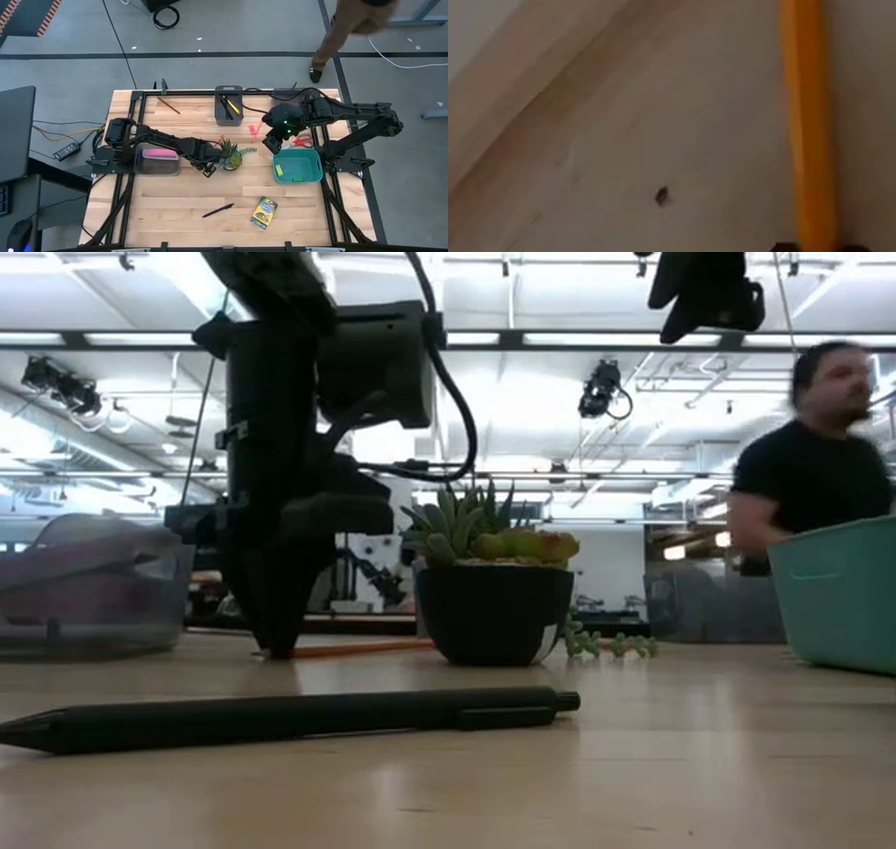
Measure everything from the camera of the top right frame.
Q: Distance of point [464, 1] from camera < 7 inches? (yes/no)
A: Yes
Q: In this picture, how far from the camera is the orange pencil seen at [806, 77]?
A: Around 3.2 inches
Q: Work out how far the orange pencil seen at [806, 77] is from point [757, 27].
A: Around 0.4 inches
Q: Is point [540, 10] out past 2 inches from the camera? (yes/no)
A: Yes
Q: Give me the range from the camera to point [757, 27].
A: Around 3.3 inches
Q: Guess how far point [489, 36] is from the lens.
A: Around 3.7 inches
